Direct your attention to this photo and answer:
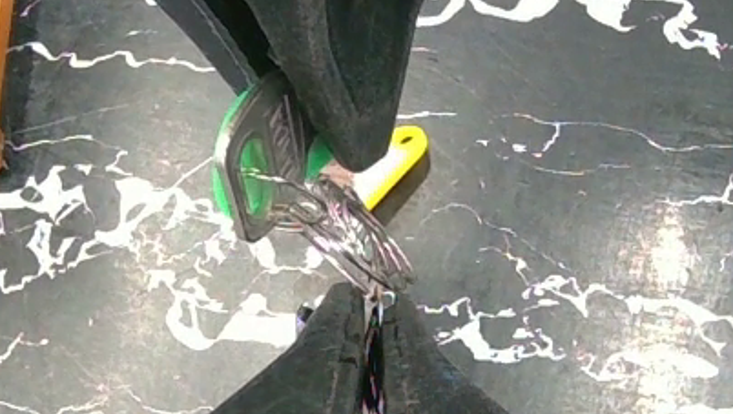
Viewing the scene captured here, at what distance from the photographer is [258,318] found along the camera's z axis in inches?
10.95

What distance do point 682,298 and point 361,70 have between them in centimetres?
18.8

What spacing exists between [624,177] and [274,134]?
0.195m

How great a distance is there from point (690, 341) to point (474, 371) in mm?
73

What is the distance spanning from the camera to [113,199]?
300mm

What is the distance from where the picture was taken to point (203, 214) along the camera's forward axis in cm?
29.4

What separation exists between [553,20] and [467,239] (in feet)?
0.316

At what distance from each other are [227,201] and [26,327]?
204 mm

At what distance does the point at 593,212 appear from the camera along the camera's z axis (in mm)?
279

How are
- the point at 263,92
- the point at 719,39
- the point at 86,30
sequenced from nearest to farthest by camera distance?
1. the point at 263,92
2. the point at 719,39
3. the point at 86,30

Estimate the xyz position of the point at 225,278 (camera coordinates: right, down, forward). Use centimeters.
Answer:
(-5.0, 2.5, 28.5)

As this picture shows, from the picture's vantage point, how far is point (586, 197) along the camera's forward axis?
281mm

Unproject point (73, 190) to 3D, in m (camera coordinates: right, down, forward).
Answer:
(-0.111, -0.006, 0.303)

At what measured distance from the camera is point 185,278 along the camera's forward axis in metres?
0.286

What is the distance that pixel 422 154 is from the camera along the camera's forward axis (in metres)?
0.291

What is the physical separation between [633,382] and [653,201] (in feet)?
0.213

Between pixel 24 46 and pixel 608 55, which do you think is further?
pixel 24 46

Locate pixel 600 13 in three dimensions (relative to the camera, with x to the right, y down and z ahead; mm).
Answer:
(92, -76, 307)

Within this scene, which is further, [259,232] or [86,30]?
[86,30]

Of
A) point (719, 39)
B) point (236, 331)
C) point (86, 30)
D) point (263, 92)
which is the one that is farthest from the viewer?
point (86, 30)

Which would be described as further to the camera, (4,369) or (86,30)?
(86,30)

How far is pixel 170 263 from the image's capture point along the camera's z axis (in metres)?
0.288

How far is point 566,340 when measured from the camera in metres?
0.265
